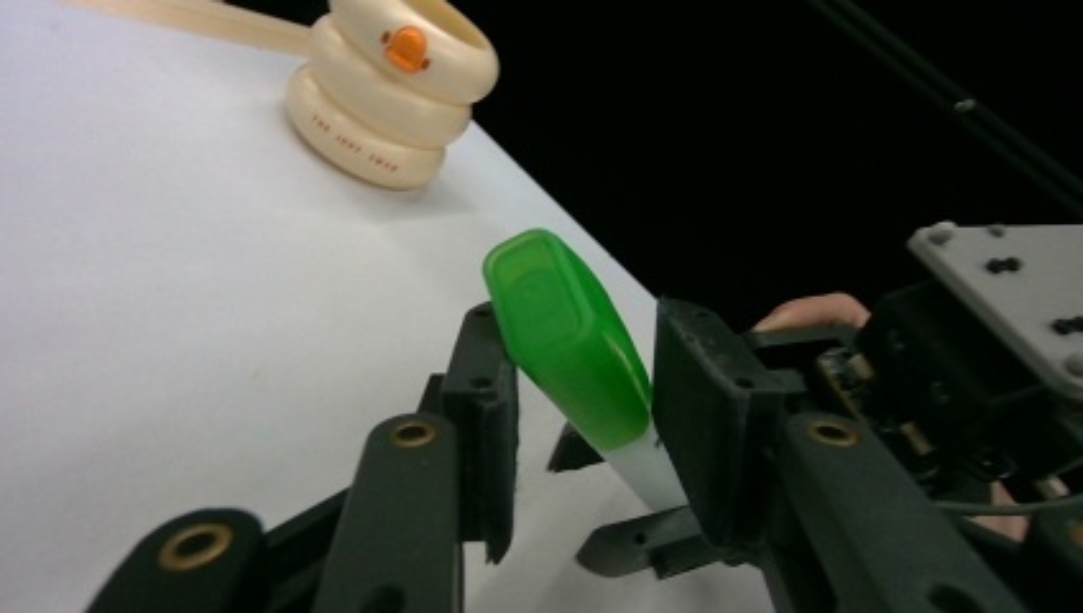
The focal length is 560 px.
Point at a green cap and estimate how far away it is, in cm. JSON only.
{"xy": [563, 317], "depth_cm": 9.4}
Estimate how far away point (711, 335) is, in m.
0.091
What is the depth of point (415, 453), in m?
0.067
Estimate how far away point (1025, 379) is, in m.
0.144
